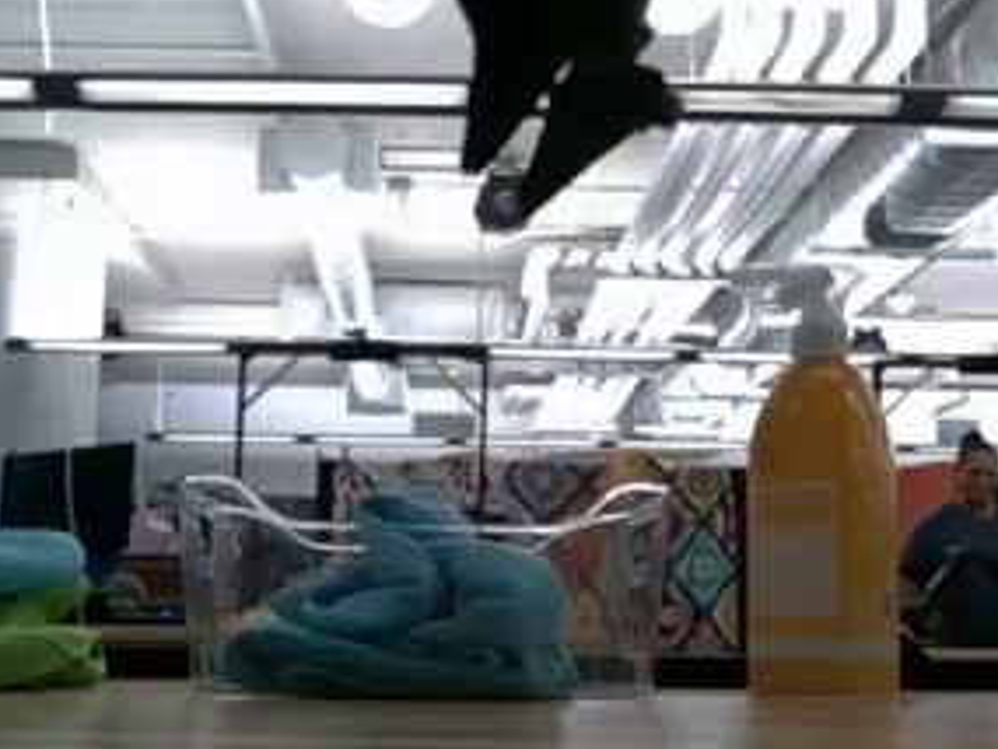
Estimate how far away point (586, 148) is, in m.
0.597
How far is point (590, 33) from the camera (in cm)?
55.2
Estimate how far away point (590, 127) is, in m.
0.599
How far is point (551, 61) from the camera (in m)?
0.526
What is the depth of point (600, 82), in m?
0.602
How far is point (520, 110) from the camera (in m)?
0.540
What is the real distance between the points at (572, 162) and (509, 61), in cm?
7.5
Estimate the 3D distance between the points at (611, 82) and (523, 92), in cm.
9.0
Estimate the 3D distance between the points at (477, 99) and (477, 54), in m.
0.020
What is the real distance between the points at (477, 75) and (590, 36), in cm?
6.0
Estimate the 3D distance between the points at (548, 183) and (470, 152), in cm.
6.3
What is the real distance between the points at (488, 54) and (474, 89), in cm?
1.7
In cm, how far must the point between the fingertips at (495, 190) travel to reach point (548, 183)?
3.4
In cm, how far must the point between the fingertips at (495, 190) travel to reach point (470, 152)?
3.5
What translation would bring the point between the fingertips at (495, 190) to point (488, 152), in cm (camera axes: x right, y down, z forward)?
-0.5, -0.8, -3.6
